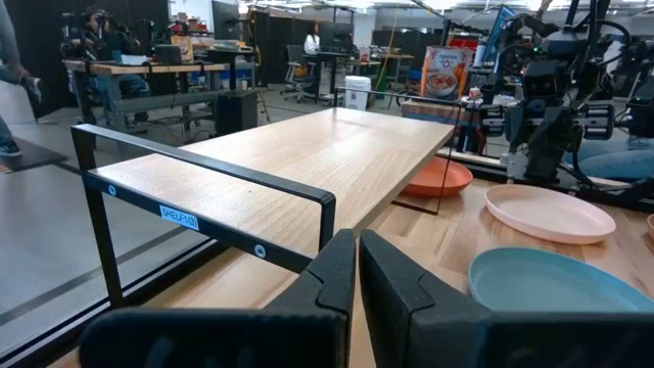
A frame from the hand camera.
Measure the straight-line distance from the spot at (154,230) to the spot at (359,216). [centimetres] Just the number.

215.0

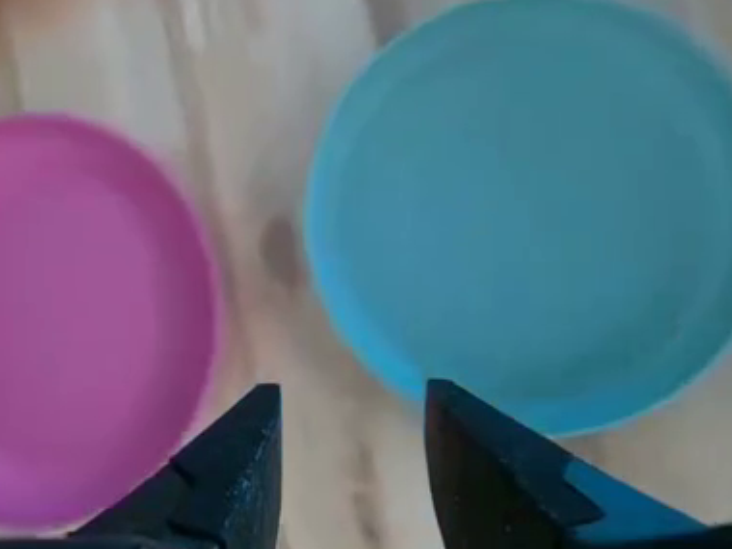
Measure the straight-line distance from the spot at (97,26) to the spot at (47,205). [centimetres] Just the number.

9.7

